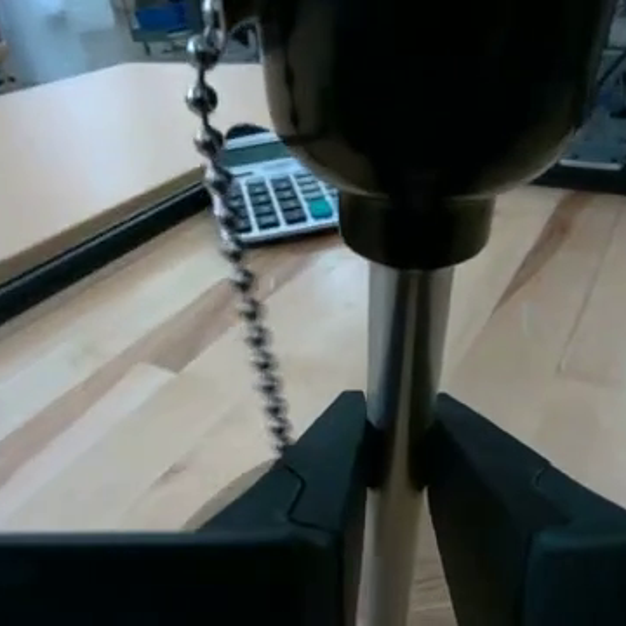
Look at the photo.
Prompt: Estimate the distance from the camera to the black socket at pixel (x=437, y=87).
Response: 6 cm

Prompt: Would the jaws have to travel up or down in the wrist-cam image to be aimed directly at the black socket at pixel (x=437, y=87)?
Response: up

